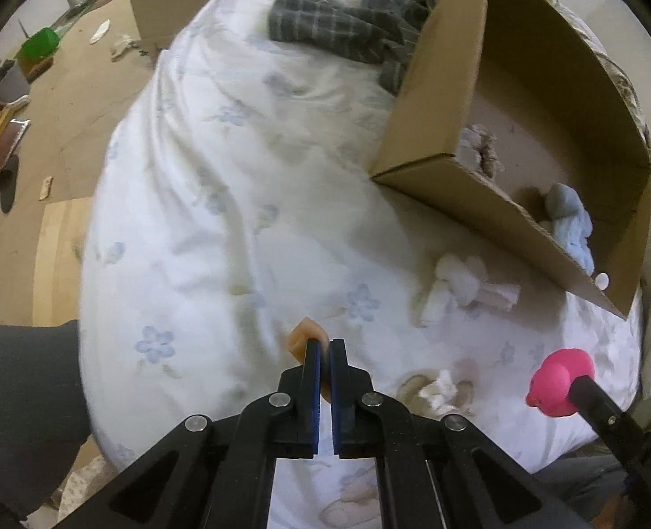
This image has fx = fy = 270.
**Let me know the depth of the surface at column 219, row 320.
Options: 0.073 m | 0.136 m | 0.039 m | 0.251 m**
0.136 m

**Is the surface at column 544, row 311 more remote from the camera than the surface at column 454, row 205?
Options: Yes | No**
Yes

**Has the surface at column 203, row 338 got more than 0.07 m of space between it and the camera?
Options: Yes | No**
Yes

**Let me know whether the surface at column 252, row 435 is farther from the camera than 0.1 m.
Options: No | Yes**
No

